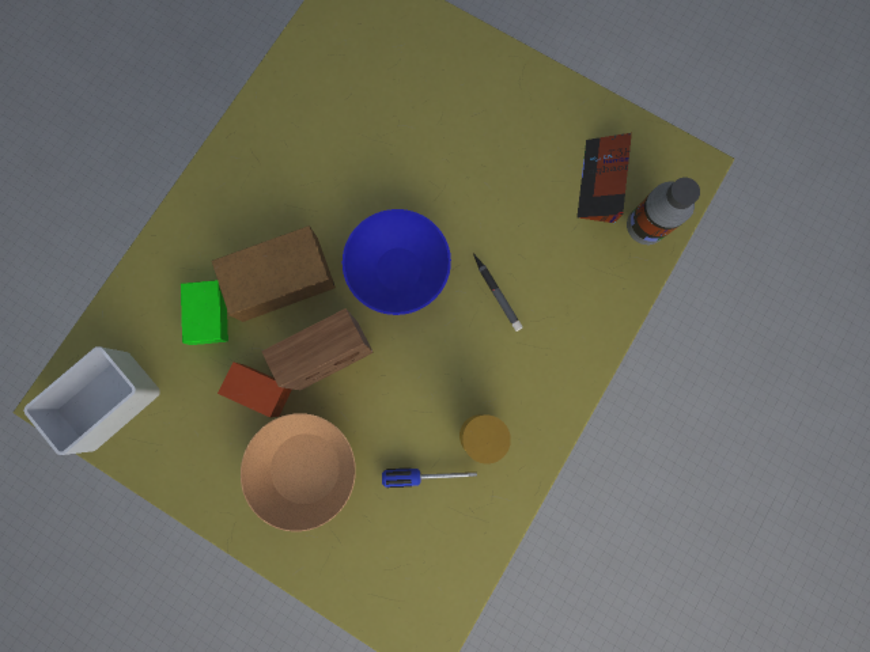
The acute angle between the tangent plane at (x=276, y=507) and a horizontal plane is 53 deg.
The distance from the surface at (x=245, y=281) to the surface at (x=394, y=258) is 6.9 inches.
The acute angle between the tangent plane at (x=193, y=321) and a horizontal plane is 0 deg.
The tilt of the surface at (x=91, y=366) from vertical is 0 deg.
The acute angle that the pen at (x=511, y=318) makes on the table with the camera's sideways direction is 60 deg.
